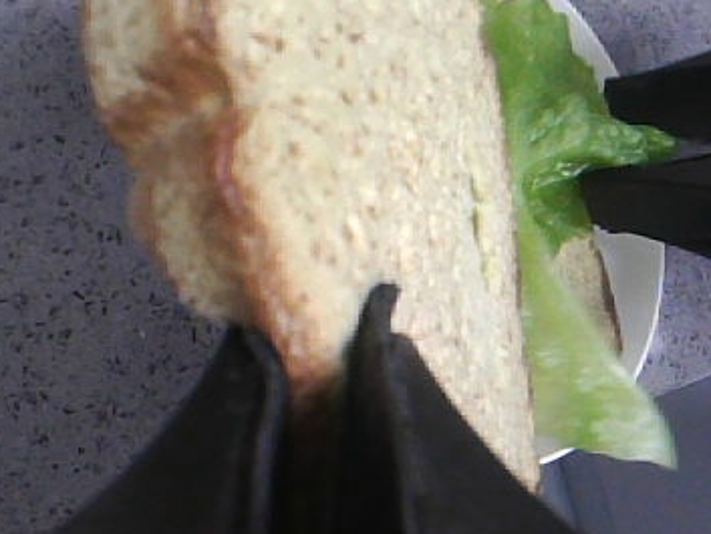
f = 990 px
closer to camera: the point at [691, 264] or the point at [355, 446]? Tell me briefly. The point at [355, 446] is closer.
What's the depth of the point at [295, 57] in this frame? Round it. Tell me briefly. Close to 0.12 m.
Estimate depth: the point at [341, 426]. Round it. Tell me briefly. Maybe 0.12 m.
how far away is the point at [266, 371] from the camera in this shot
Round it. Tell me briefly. 0.11 m.
